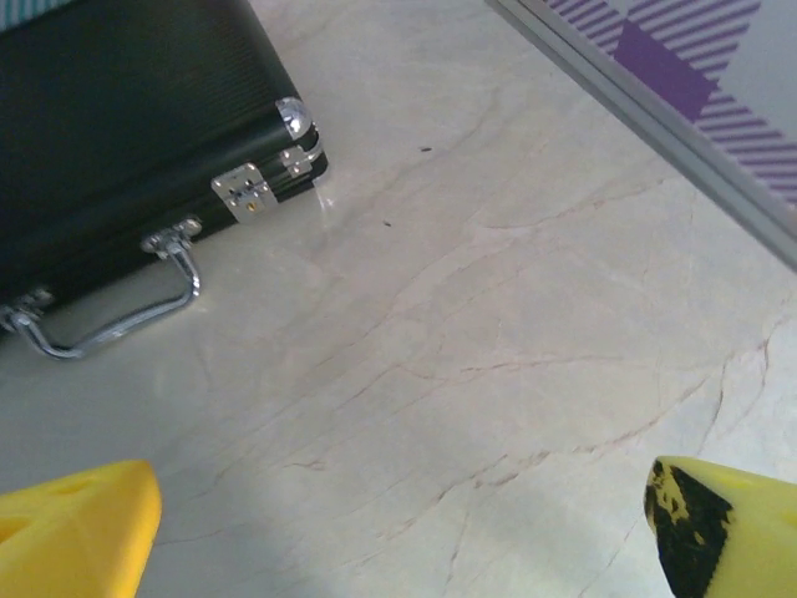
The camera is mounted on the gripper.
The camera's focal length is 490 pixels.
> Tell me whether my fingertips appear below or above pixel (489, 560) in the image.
In the image, the fingertips are above pixel (489, 560).
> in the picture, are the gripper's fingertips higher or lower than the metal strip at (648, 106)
The gripper's fingertips are lower in the picture.
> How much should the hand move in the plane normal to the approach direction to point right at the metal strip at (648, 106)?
You'd move 0.173 meters right and 0.045 meters up.
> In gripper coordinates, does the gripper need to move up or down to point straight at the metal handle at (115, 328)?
Shift down.
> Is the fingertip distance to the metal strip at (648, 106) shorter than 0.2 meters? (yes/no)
no
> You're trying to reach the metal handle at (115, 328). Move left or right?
Should be left.
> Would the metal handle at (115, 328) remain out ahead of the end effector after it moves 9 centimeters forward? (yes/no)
yes
